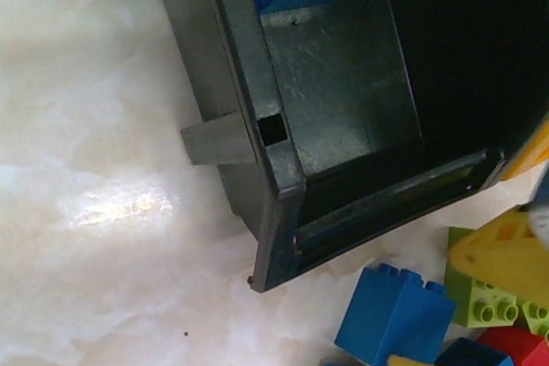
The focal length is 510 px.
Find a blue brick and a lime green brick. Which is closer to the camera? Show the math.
Blue brick: at (401, 313), depth ≈ 21.3 cm
Lime green brick: at (486, 305), depth ≈ 24.4 cm
Depths: 21.3 < 24.4
Closer to the camera: blue brick
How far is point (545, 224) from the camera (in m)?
0.12
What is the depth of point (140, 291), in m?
0.20
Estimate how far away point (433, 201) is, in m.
0.21
